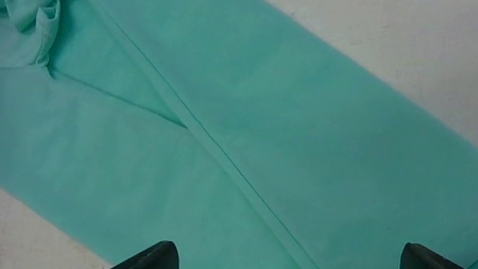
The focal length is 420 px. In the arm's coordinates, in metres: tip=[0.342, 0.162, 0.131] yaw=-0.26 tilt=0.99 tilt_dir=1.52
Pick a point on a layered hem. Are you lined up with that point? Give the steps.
Layered hem: pixel (283, 234)
Where the gripper would land if lowered vertically: (342, 239)
Offset right in the image ≈ -0.041 m
Offset up in the image ≈ 0.004 m
Image right, in the arm's axes = (cos(yaw), sin(yaw)) = (cos(-0.26), sin(-0.26)) = (0.966, -0.257)
Image up, in the arm's axes = (-sin(yaw), cos(yaw)) = (0.257, 0.966)
Move = offset right × image right + offset up × image up = -0.041 × (0.966, -0.257) + 0.004 × (0.257, 0.966) = (-0.039, 0.014) m
New position = tip + move = (0.342, 0.162) + (-0.039, 0.014) = (0.303, 0.176) m
Length of the move = √((-0.039)² + 0.014²) = 0.041 m
Lined up (within 0.02 m)? 0.041 ≥ 0.02, so no
